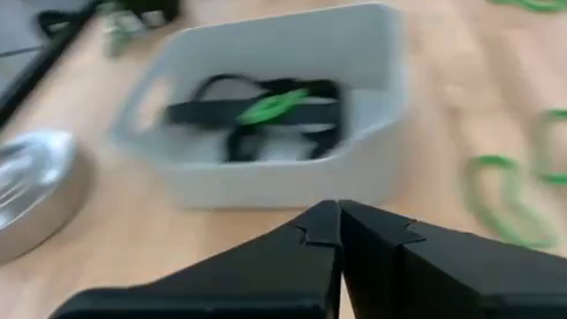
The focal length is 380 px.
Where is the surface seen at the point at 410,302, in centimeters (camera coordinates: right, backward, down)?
(2.2, -6.6, 2.5)

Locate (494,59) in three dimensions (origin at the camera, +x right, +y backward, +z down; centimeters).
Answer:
(18.5, -32.0, -8.7)

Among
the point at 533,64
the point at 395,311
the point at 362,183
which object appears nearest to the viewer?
the point at 395,311

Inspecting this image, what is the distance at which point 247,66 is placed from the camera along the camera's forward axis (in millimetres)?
337

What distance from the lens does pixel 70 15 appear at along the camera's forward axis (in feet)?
1.97

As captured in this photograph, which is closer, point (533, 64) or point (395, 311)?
point (395, 311)

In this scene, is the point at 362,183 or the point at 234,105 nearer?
the point at 362,183

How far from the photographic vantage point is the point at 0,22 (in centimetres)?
334.8

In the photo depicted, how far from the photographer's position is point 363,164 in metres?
0.22

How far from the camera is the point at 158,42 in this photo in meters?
0.51

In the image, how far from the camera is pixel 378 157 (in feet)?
0.72

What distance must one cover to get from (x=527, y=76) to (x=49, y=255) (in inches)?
16.28

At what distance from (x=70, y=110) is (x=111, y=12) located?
0.16m

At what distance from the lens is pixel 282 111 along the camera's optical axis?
11.84 inches

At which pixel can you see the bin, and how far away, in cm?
(307, 174), 23.1 cm

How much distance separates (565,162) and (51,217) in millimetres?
389

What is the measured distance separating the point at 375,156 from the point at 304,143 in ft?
0.33

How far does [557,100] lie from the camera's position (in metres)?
0.27
